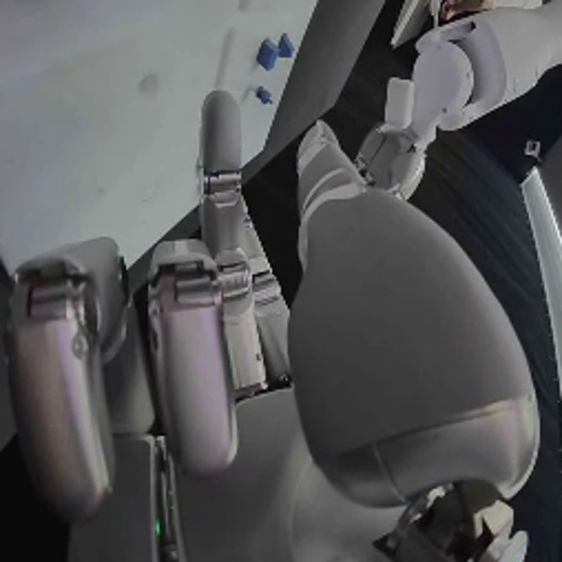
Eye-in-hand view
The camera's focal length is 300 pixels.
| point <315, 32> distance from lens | 15 inches. |
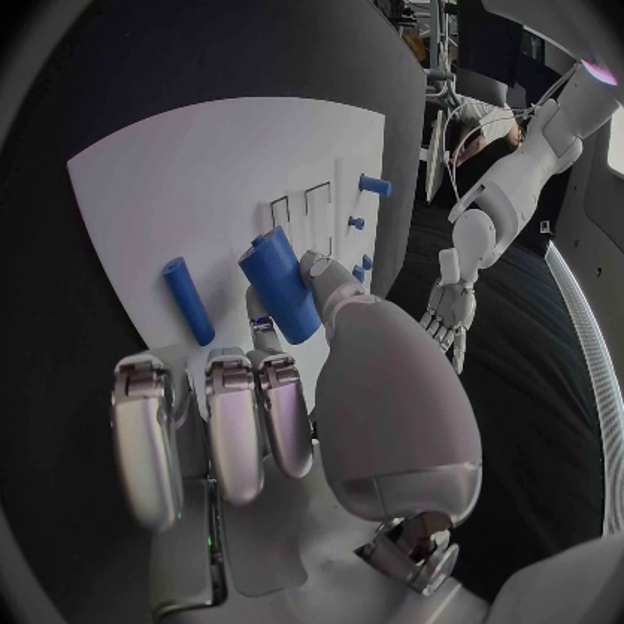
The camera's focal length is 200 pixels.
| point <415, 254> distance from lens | 61 inches. |
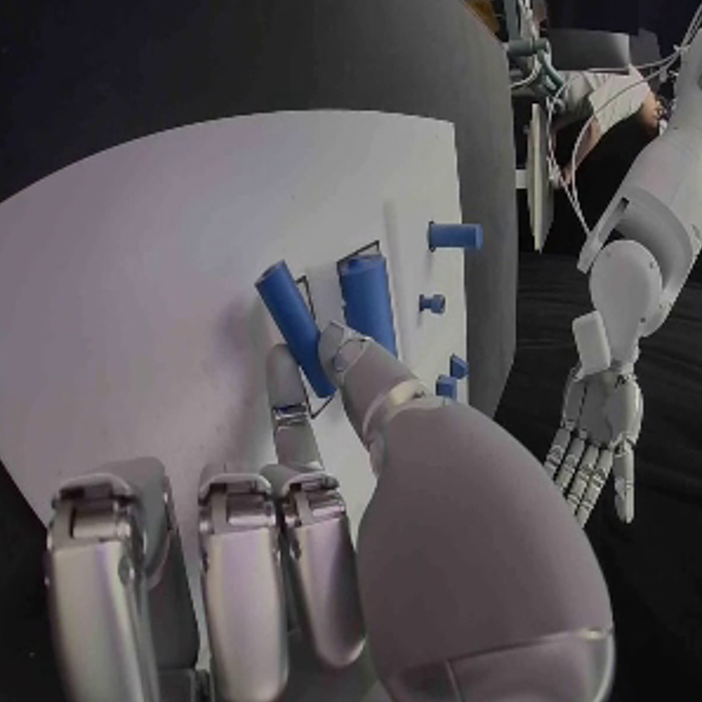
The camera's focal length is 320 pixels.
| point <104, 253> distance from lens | 4 inches. |
